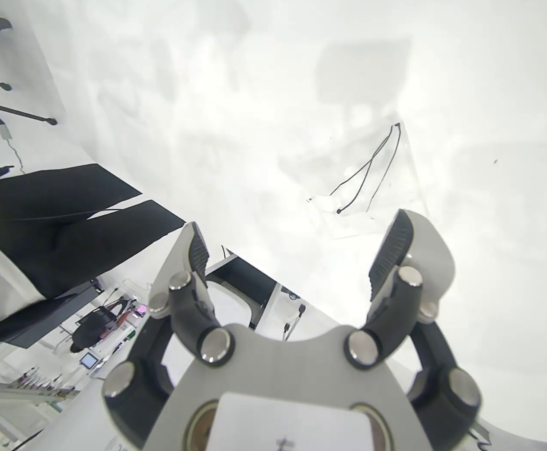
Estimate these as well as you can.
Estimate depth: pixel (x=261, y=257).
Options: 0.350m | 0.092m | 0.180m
0.350m

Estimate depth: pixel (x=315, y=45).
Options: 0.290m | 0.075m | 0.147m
0.147m

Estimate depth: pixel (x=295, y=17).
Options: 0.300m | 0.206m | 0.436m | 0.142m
0.142m

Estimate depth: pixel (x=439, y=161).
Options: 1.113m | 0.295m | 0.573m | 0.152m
0.152m

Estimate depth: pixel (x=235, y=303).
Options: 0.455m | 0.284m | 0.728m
0.455m

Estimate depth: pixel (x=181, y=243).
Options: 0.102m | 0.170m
0.102m

